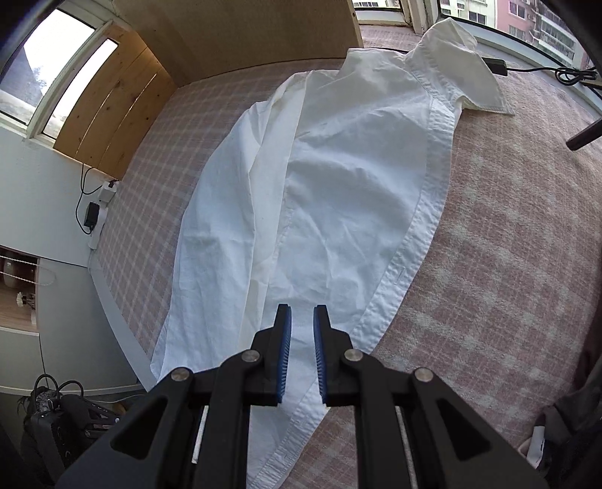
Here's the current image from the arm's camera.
How far is point [228, 197] from me, looking through this camera?
A: 22.1cm B: 10.1cm
A
Find the real distance, not the image one, between point [315, 227] and point [200, 149].
A: 47.3cm B: 24.6cm C: 175.3cm D: 91.0cm
B
Point [314, 210] or point [271, 55], farther from camera?
A: point [271, 55] B: point [314, 210]
A
Estimate the distance from the camera to point [224, 343].
A: 4.4cm B: 9.1cm C: 19.2cm
C
Point [200, 149] further away than point [443, 350]?
A: Yes B: No
A
Depth reading at point [315, 227]?
A: 13.4cm B: 19.8cm
B
Next, the distance between point [271, 55] and point [443, 350].
A: 10.3cm B: 45.5cm C: 21.6cm D: 4.9cm
B
